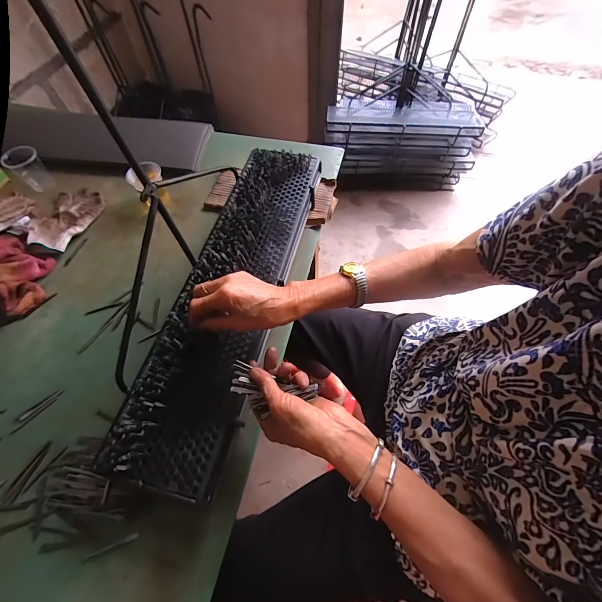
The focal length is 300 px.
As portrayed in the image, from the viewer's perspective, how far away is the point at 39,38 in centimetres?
95.1

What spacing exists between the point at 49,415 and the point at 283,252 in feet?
1.406

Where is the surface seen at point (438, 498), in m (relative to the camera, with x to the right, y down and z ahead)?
(0.127, 0.183, 0.281)

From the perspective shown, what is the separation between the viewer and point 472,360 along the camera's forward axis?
1.062 ft

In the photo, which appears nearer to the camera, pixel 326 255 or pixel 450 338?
pixel 450 338

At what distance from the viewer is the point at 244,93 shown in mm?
1370

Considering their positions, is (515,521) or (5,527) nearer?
(515,521)

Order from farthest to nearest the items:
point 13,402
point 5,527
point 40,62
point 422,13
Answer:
point 422,13 → point 40,62 → point 13,402 → point 5,527

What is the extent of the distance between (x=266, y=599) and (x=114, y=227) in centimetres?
69.9

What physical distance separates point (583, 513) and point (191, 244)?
25.22 inches

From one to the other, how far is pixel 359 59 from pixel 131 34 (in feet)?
3.783

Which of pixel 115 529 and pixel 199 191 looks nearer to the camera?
pixel 115 529

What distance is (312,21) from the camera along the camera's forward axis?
3.715ft

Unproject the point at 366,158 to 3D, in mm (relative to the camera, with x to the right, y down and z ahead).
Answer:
(299, -652, 1391)

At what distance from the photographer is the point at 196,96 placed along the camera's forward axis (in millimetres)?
1347

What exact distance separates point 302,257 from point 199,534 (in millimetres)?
445

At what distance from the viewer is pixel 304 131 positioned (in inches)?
63.83

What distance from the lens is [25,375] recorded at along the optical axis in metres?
0.481

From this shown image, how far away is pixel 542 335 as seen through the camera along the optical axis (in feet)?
0.824

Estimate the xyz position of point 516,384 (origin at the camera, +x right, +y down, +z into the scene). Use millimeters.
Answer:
(172, 67, 243)

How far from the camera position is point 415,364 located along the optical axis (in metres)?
0.471

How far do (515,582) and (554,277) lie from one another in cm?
25.2

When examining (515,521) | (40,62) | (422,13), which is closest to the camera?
(515,521)
